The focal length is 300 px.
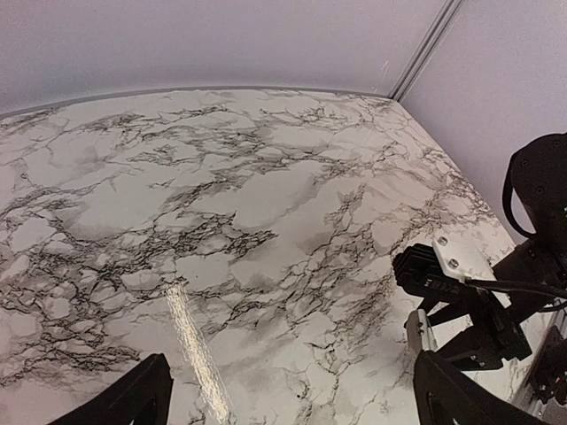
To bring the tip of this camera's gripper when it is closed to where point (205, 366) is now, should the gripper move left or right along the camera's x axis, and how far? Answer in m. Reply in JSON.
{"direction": "left", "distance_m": 0.077}

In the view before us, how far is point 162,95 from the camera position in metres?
0.45

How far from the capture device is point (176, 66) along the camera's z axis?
468mm

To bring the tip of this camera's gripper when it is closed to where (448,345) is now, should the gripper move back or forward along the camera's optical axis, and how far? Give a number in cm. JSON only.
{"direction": "forward", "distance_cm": 11.0}

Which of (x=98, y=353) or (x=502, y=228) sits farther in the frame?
(x=502, y=228)

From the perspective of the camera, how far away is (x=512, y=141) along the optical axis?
22.17 inches

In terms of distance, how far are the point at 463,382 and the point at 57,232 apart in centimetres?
36.1

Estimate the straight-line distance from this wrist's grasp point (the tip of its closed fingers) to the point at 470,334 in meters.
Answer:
0.17

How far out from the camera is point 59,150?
31.9cm

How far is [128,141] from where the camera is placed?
369 millimetres

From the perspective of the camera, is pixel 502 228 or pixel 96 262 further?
pixel 502 228

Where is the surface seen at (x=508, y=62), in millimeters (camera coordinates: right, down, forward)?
(529, -376, 516)

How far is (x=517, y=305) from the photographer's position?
17.9 cm

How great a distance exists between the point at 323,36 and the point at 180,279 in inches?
21.76

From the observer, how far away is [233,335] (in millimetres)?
270

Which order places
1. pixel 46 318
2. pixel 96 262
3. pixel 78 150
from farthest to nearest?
1. pixel 78 150
2. pixel 96 262
3. pixel 46 318

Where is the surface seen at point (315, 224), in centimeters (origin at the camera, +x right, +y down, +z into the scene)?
(3.5, 0.7, 39.0)

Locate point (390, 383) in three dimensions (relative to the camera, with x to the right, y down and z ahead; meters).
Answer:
(0.113, 0.184, 0.286)

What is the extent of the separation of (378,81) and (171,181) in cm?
64.0

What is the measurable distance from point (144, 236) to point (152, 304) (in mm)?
78

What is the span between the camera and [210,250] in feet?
1.04

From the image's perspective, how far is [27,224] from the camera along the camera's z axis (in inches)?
9.81

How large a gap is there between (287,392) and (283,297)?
10.1 cm

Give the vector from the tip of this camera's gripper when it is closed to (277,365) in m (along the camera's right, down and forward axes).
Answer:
(-0.012, 0.088, 0.173)

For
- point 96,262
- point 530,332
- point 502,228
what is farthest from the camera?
point 502,228

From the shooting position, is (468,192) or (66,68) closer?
(66,68)

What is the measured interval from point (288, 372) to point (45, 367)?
0.762 ft
